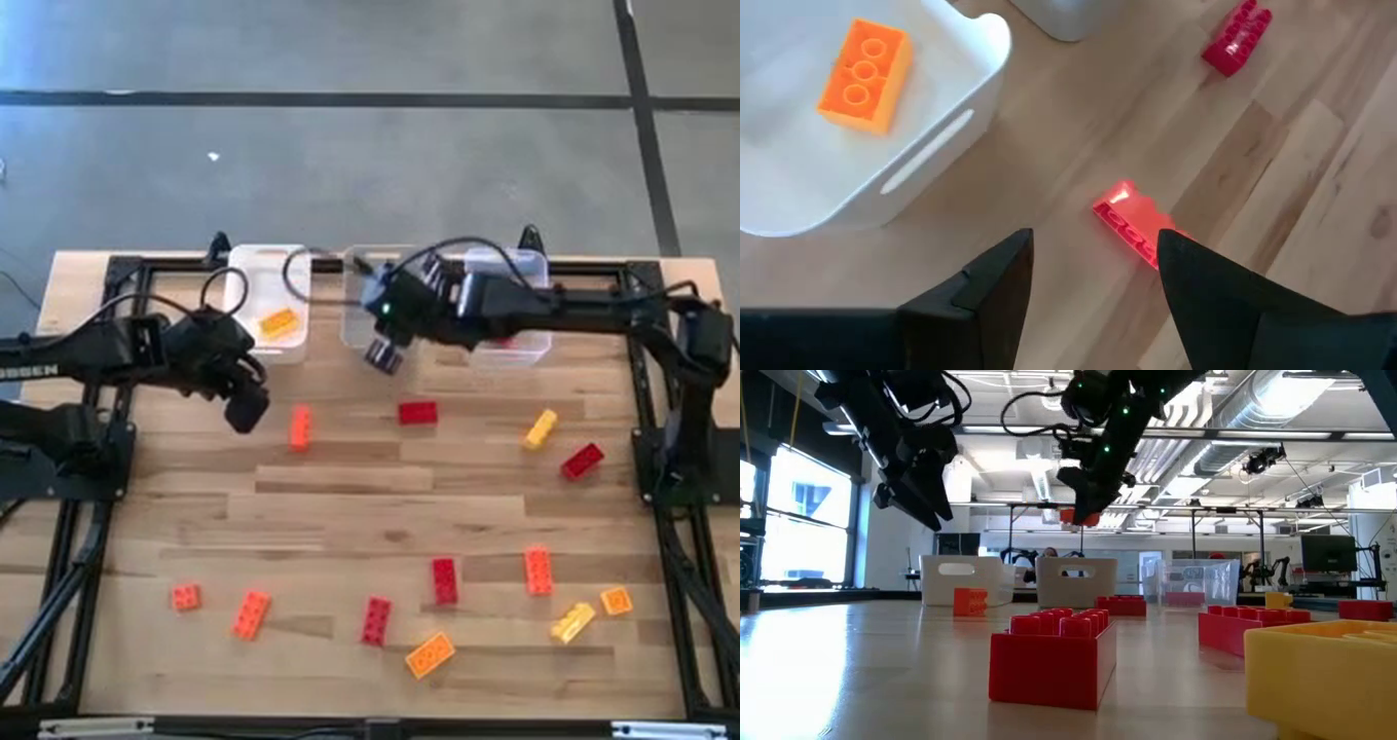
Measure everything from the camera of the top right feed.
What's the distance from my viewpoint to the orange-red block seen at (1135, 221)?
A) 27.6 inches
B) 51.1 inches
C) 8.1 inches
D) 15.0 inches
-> C)
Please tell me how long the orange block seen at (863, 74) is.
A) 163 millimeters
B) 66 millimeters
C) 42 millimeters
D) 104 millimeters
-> B)
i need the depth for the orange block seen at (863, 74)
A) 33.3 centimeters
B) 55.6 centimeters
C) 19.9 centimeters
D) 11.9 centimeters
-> C)
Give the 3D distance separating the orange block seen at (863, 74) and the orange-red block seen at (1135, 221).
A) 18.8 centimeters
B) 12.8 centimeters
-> A)
